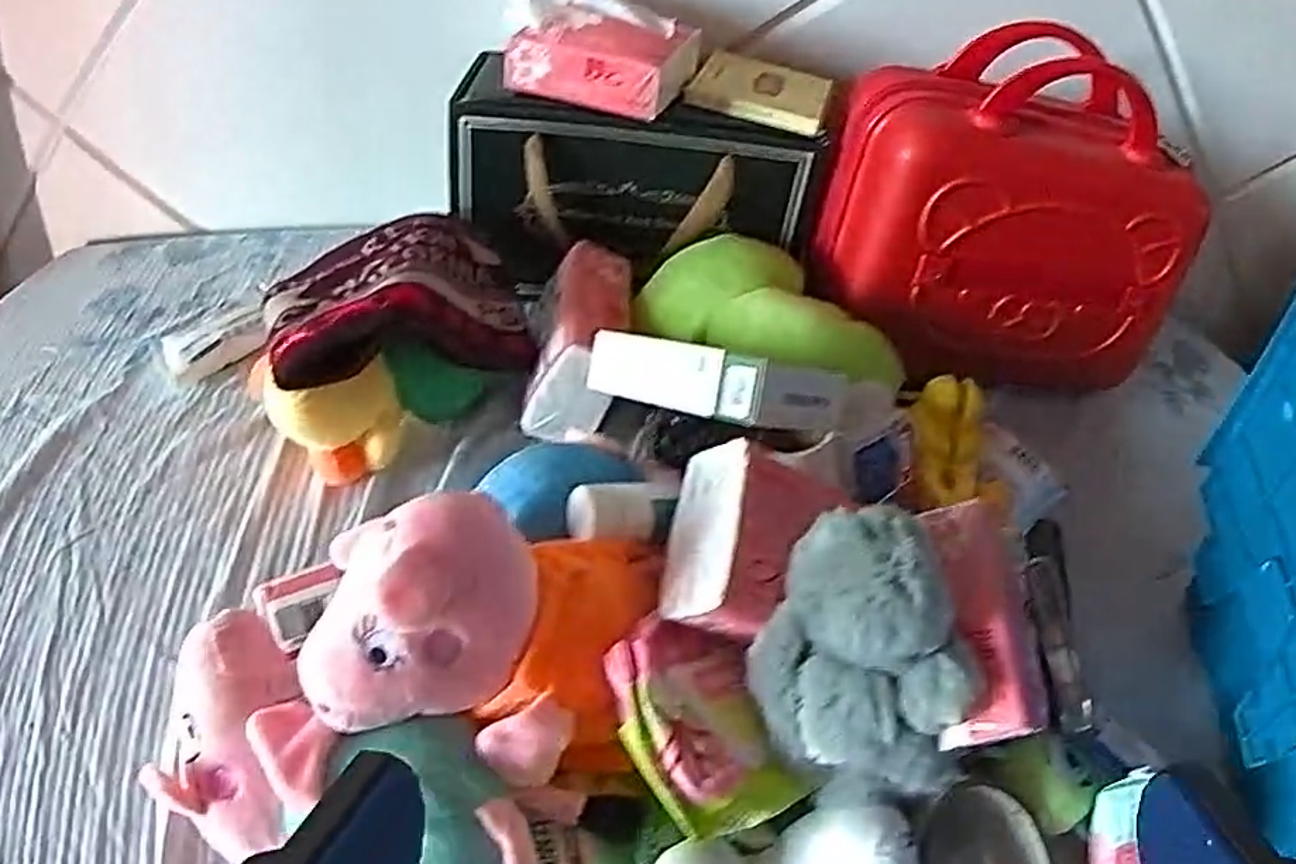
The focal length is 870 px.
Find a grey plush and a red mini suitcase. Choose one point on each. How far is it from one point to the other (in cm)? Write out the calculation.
Grey plush: pixel (863, 670), depth ≈ 37.6 cm
Red mini suitcase: pixel (1021, 237), depth ≈ 58.9 cm
Difference across the image ≈ 30.4 cm
Depth difference = 58.9 - 37.6 = 21.3 cm
Total distance = √(difference across the image² + depth difference²) = √(30.4² + 21.3²) = 37.1 cm
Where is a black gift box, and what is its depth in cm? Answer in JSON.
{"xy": [629, 181], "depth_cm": 59.5}
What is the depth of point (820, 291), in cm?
65.9
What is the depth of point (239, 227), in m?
0.692
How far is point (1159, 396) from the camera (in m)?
0.786
